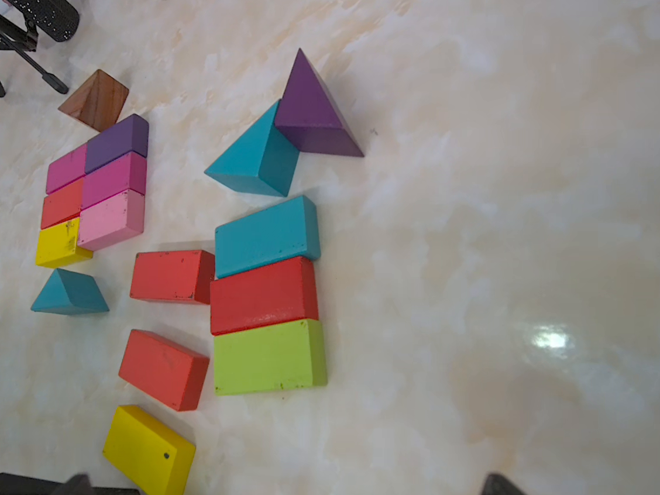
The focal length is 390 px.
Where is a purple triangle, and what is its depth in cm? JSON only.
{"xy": [308, 116], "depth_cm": 19.5}
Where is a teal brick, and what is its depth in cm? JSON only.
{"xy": [272, 236], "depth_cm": 21.0}
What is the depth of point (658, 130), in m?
0.144
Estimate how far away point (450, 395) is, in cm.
16.3
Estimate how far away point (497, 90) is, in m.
0.178
